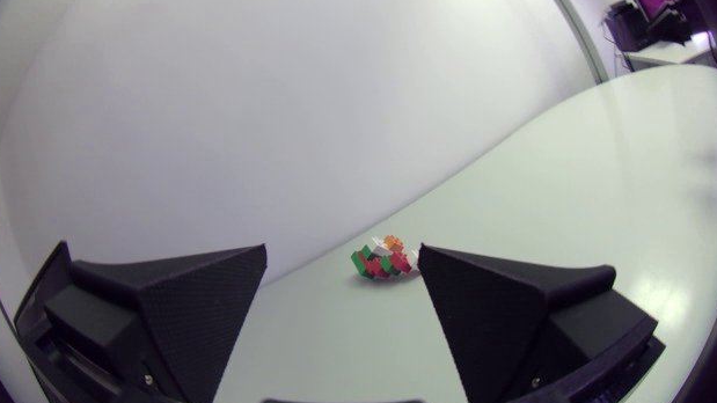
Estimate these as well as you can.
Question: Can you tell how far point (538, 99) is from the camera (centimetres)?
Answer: Point (538, 99) has a depth from the camera of 82.0 cm.

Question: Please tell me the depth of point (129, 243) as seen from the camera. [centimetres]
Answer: From where the picture was taken, point (129, 243) is about 72.6 cm away.

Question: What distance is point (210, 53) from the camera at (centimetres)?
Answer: Point (210, 53) has a depth from the camera of 65.9 cm.

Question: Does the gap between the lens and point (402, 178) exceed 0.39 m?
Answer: yep

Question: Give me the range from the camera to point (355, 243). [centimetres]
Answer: Point (355, 243) appears at a camera distance of 74.6 cm.

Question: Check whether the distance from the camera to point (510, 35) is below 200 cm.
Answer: yep

